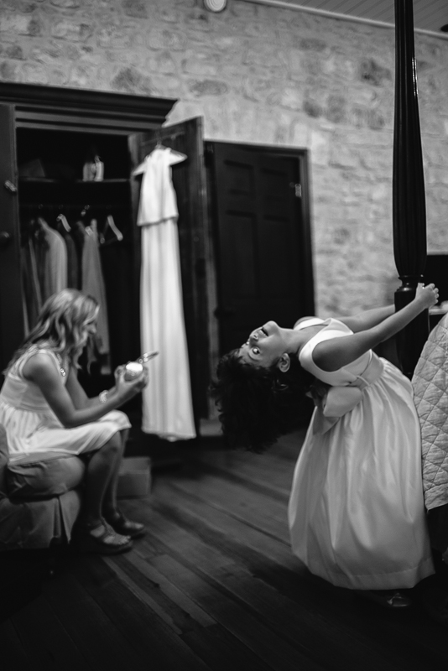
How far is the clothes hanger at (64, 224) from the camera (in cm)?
387.7
